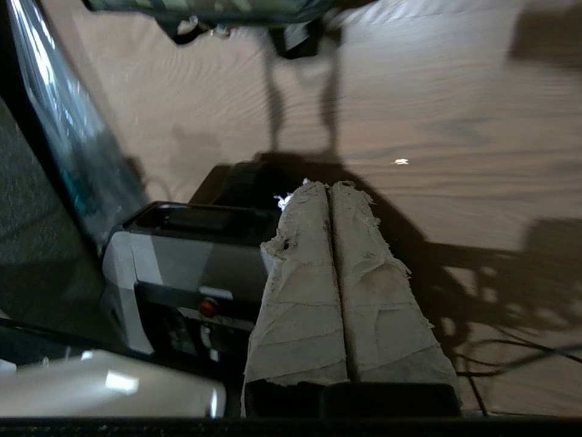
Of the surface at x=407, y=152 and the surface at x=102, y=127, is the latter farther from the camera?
Yes
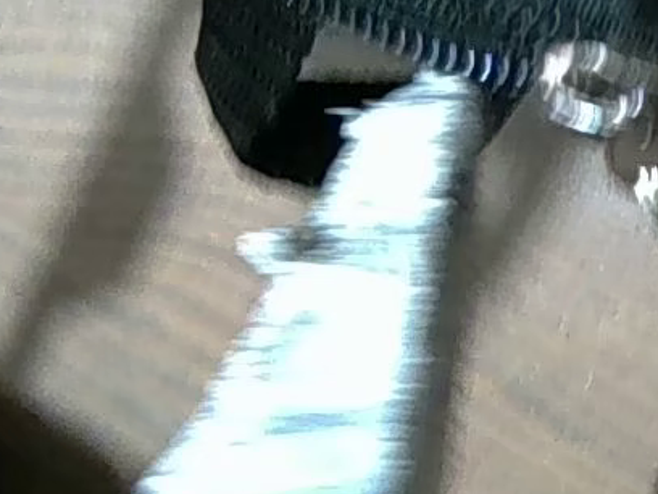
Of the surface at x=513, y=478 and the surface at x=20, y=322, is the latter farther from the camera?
Yes
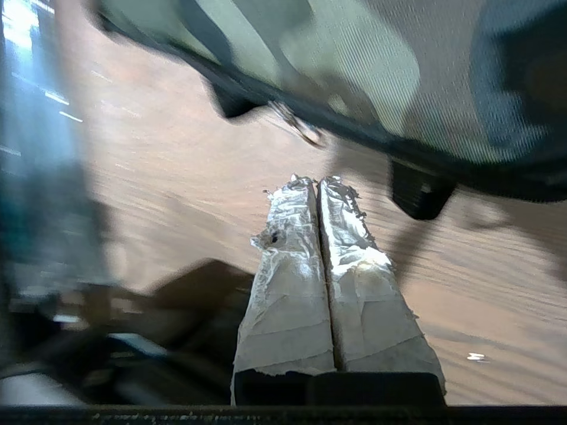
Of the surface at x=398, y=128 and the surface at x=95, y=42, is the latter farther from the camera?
Yes
